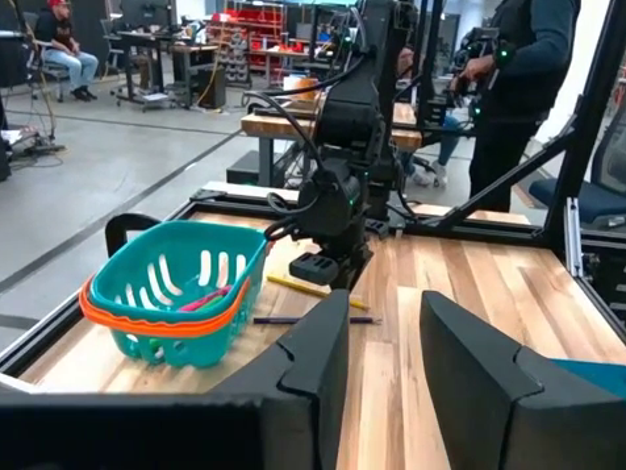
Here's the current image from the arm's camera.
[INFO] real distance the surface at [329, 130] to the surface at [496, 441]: 48 centimetres.
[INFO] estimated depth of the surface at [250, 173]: 235 centimetres.
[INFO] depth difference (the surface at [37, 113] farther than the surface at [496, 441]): 488 centimetres.
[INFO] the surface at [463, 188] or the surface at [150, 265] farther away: The surface at [463, 188].
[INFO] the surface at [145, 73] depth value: 591 centimetres.
